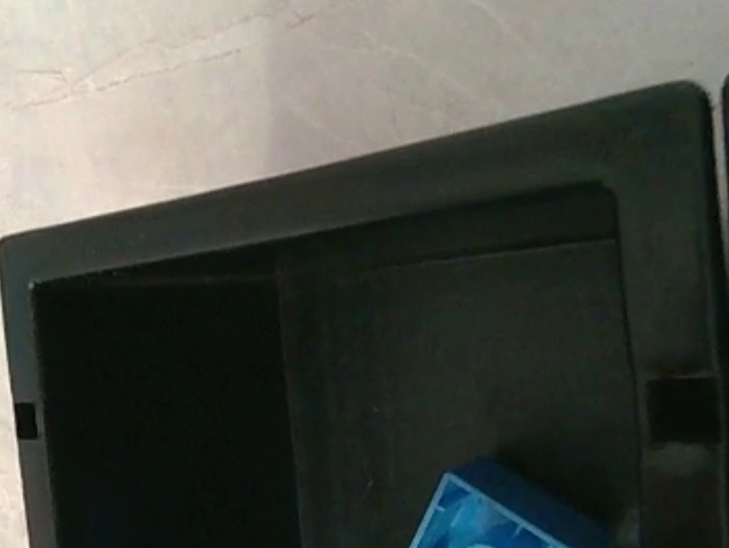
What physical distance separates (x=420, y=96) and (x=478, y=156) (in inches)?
3.61

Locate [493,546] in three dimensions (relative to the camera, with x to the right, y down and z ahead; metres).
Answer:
(0.025, 0.052, 0.155)

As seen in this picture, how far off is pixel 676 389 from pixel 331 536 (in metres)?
0.130

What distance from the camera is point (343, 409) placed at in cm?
20.0

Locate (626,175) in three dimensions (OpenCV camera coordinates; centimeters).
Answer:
(2.8, -1.1, 9.5)

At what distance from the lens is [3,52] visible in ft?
0.870

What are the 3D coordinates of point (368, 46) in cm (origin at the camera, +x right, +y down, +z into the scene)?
(0.0, -5.2, 19.8)

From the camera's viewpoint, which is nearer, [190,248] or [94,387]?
[190,248]

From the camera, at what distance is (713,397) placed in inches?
3.54

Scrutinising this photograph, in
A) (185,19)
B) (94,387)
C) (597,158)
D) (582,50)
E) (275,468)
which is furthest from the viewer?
(185,19)

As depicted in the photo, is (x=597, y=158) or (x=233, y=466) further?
(x=233, y=466)

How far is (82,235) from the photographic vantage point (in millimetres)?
137

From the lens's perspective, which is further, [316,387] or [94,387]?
[316,387]

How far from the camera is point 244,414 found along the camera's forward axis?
0.191 m

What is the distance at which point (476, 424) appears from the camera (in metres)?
0.183

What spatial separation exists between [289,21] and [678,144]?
13.7 cm

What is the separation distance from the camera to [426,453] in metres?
0.190

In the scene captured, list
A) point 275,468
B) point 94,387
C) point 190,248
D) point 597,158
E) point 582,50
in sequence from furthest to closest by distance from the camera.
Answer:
1. point 275,468
2. point 582,50
3. point 94,387
4. point 190,248
5. point 597,158

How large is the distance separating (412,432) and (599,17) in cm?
9.6

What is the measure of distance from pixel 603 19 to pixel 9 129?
18.8cm

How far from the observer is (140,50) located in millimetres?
234

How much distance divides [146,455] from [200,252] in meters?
0.057

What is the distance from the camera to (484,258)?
0.183m
